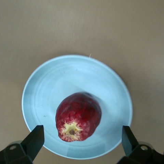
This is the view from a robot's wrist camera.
How far ahead, along the approach direction, is the dark red apple seen at [79, 117] from the gripper fingers? Report lengths in millimetres. Use a full sentence.
Answer: The remaining forward travel before the fingers are even with the dark red apple seen at [79, 117] is 11 millimetres.
how far left-right is the dark red apple seen at [79, 117] relative to the hand
Report lengths in millimetres. Use a full sentence.
Answer: I need to move sideways to line up with the dark red apple seen at [79, 117], and the move is 6 millimetres left.
